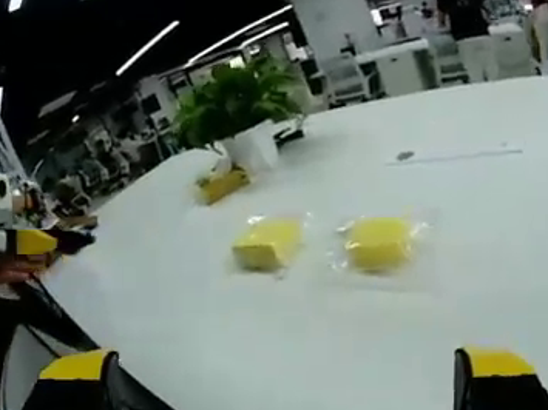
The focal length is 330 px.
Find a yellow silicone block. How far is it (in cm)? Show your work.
Location: (269, 247)
Opposite edges: (233, 245), (298, 245)
Span in pixels = 298 - 233 = 65 px
Real span ≈ 10.2 cm
Distance from the camera = focal length · real span / span in pixels = 330 · 10.2 / 65 = 51.8 cm
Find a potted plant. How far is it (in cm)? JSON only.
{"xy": [230, 110], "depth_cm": 75.0}
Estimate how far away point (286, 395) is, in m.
0.28
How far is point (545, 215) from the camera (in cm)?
32.5
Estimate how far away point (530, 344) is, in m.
0.21
